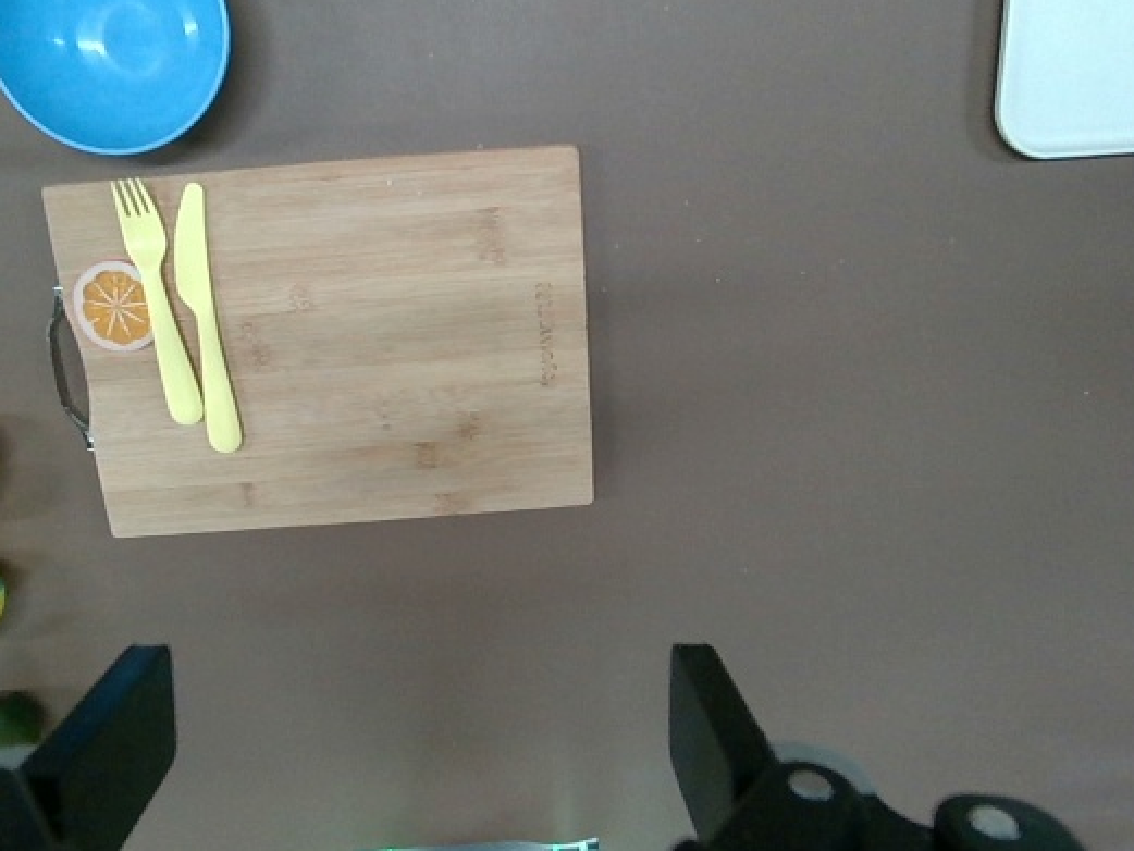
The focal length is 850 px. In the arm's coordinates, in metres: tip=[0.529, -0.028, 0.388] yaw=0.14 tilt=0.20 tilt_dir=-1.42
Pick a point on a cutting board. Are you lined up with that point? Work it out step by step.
Cutting board: at (399, 292)
Spot straight below the gripper: (458, 273)
Error right in the image ~ -0.038 m
Error up in the image ~ -0.011 m
Image right, in the arm's axes = (cos(yaw), sin(yaw)) = (cos(0.14), sin(0.14)) = (0.990, 0.140)
Image up, in the arm's axes = (-sin(yaw), cos(yaw)) = (-0.140, 0.990)
Move = error right * image right + error up * image up = -0.038 * (0.990, 0.140) + (-0.011) * (-0.140, 0.990) = (-0.036, -0.016) m
Goal = tip + move = (0.529, -0.028) + (-0.036, -0.016) = (0.493, -0.044) m
Length of the move = sqrt((-0.036)**2 + (-0.016)**2) = 0.039 m
Lined up (within 0.02 m)? 0.039 >= 0.02, so no
